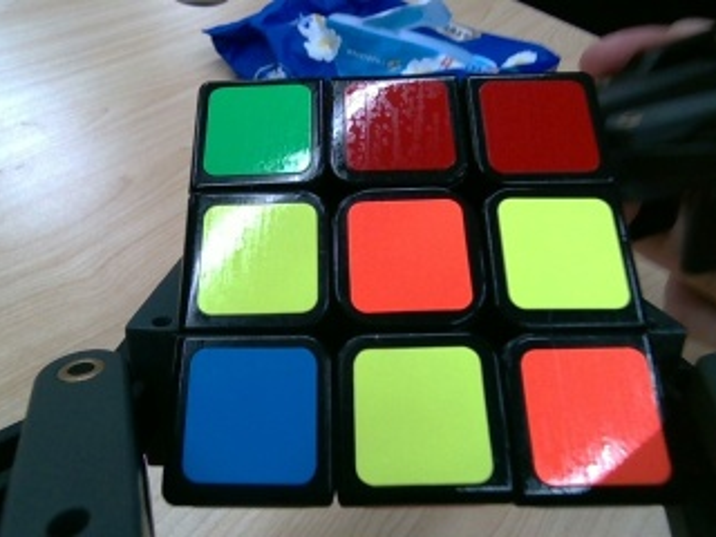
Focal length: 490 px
### Give the 3D distance separating the spot at <260, 417> and the spot at <211, 229>. Measure in cm. Answer in a sentence.
The actual distance between the spot at <260, 417> and the spot at <211, 229> is close to 3.0 centimetres.

### Measure the straight-line distance from the spot at <672, 119> to the spot at <278, 30>. Measure in cm. Answer in a sentence.
The real-world distance between the spot at <672, 119> and the spot at <278, 30> is approximately 25.2 centimetres.

### Say the depth of the spot at <211, 229>. Measure in cm. Answer in a sentence.
The z-distance from the camera to the spot at <211, 229> is 7.4 centimetres.

### depth of the spot at <672, 119>
Measure in cm. Answer in a sentence.
Along the camera's viewing axis, the spot at <672, 119> is 11.1 centimetres out.

### Can you tell how far the spot at <408, 345> is from the camera (cm)? Answer in a sentence.
The spot at <408, 345> sits 6.7 centimetres from the camera.

### How far into the scene is the spot at <260, 417>, counting from the camera (cm)? Answer in a sentence.
From the viewpoint of this photo, the spot at <260, 417> is 6.4 centimetres away.

### From the camera's point of view, which is nearer: the spot at <41, 464> or the spot at <278, 30>? Answer in a sentence.
Comparing the spot at <41, 464> with the spot at <278, 30>, the nearer to the camera is the spot at <41, 464>.

### Not the pixel distance, the real one: how far is the spot at <41, 464> from the spot at <238, 41> (cm)? Answer in a sentence.
A straight line from the spot at <41, 464> to the spot at <238, 41> would be 31.7 centimetres long.

